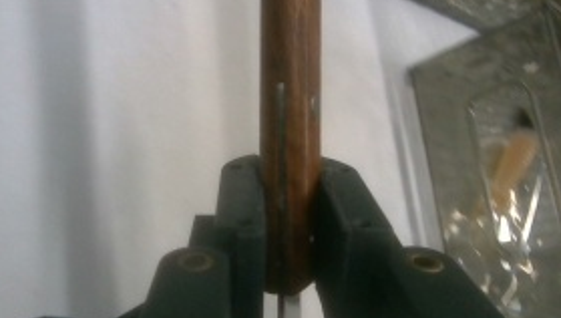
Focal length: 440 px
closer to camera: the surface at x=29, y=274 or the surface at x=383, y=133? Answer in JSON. {"estimate": "surface at x=29, y=274"}
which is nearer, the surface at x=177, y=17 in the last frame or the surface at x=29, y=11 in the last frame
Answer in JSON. {"estimate": "surface at x=29, y=11 in the last frame"}
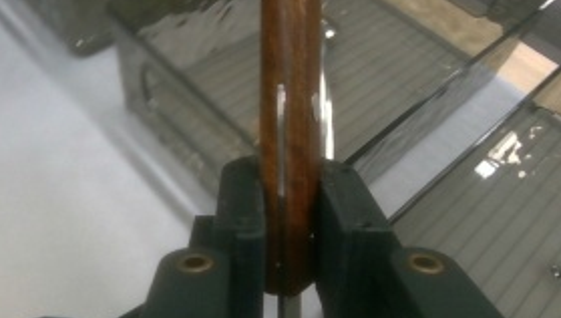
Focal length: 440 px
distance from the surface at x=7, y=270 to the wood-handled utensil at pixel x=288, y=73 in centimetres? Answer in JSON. {"estimate_cm": 19.9}
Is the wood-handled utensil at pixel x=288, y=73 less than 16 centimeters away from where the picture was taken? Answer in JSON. {"estimate": true}
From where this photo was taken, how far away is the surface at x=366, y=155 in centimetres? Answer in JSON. {"estimate_cm": 20.6}
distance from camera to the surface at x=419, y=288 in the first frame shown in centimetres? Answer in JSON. {"estimate_cm": 6.4}
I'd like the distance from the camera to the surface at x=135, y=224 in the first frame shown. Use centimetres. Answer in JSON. {"estimate_cm": 13.7}
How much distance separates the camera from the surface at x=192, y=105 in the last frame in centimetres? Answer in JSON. {"estimate_cm": 20.8}
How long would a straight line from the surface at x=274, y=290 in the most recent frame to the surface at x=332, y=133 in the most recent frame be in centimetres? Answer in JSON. {"estimate_cm": 21.6}
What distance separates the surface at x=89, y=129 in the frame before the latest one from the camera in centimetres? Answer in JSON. {"estimate_cm": 13.4}
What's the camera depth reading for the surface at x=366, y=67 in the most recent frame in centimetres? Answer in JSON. {"estimate_cm": 34.5}
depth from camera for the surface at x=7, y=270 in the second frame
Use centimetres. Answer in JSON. {"estimate_cm": 20.9}
